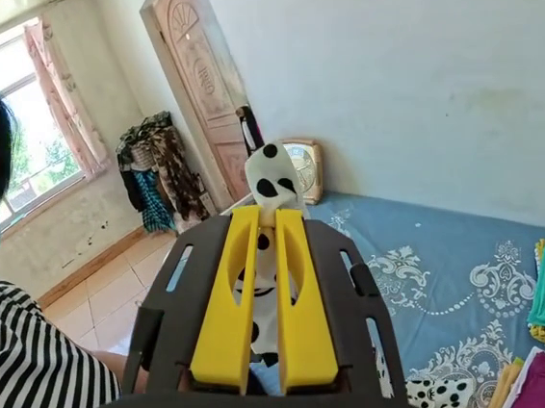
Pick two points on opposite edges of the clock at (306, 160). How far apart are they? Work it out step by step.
Actual span ≈ 38.9 cm
Opposite edges: (299, 139), (320, 198)
Span in pixels = √((320 - 299)² + (198 - 139)²) = 63 px
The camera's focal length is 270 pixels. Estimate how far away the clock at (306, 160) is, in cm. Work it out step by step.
Distance from the camera = focal length · actual span / span in pixels = 270 · 38.9 / 63 = 166.7 cm
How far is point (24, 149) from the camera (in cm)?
262.7
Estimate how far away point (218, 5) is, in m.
1.479
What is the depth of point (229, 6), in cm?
143.1
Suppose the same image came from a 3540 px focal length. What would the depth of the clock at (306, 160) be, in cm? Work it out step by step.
Distance from the camera = focal length · actual span / span in pixels = 3540 · 38.9 / 63 = 2185.8 cm
